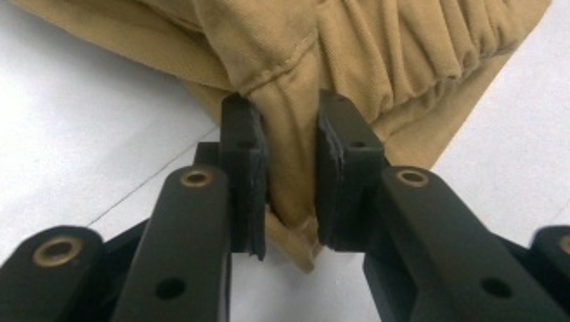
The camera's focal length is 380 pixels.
As the crow flies, the surface at (155, 28) to the surface at (54, 151) is 46 mm.
Relative to the camera, the surface at (534, 184) is deeper than the surface at (335, 149) by 62 mm.
The depth of the surface at (54, 151) is 98 mm.
Seen from the camera, the surface at (155, 28) lies at a depth of 85 mm.
The surface at (456, 104) lies at roughly 111 mm from the camera.
The camera sees the surface at (458, 248) at a depth of 48 mm.
